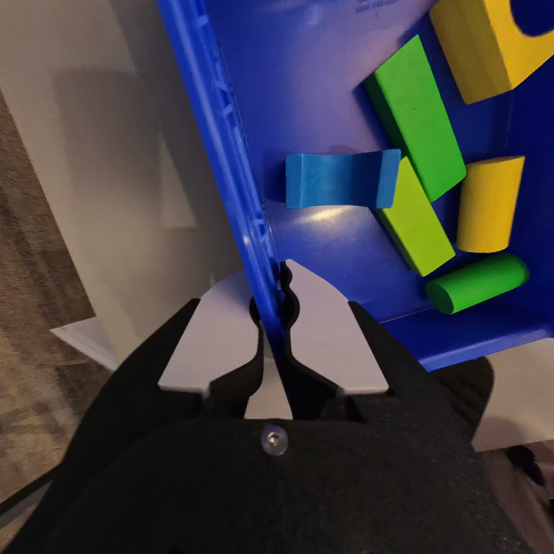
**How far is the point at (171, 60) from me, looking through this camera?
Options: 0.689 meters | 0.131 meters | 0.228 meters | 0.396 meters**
0.131 meters

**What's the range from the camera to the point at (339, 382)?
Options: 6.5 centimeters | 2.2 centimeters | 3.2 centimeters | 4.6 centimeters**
6.5 centimeters

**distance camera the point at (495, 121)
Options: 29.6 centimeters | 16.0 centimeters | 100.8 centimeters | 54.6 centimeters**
16.0 centimeters

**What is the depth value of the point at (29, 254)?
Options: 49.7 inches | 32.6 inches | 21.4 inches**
32.6 inches

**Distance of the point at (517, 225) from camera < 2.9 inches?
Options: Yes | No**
No

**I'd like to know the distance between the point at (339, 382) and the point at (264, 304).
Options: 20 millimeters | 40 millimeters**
40 millimeters

